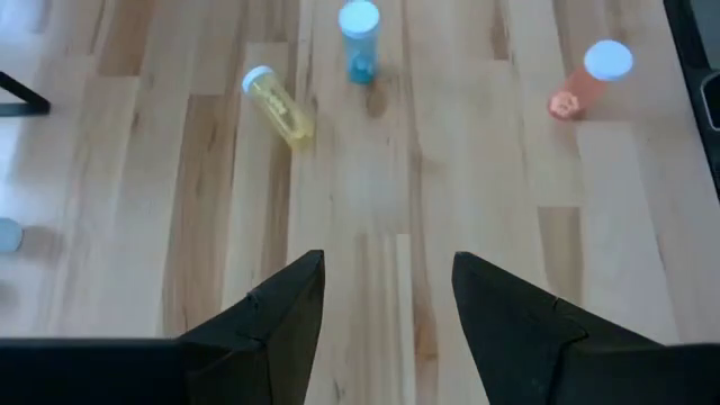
<question>How wide is the orange-red bottle at (605,68), so I know how far to open the claw?
1. 0.024 m
2. 0.013 m</question>
<answer>1</answer>
<question>what's the real distance the orange-red bottle at (605,68) to the small blue bottle at (358,18)
1. 0.160 m
2. 0.226 m</question>
<answer>1</answer>
<question>For this image, determine the depth of the orange-red bottle at (605,68).
1. 0.445 m
2. 0.226 m
3. 0.115 m
4. 0.058 m</question>
<answer>2</answer>
